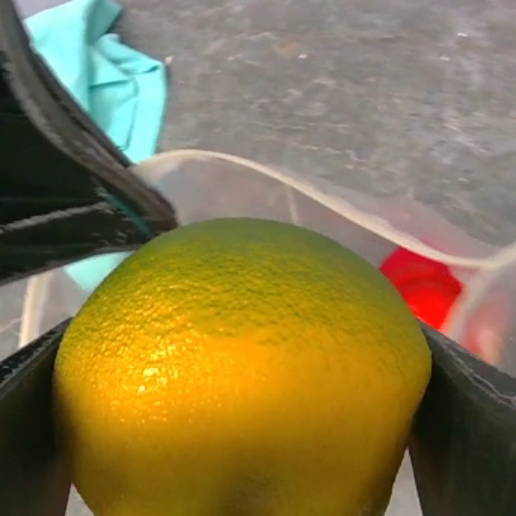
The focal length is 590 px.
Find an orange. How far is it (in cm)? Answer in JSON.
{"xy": [242, 373], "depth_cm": 9.6}
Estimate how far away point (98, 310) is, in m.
0.107
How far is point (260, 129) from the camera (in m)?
0.509
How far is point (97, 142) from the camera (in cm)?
17.6
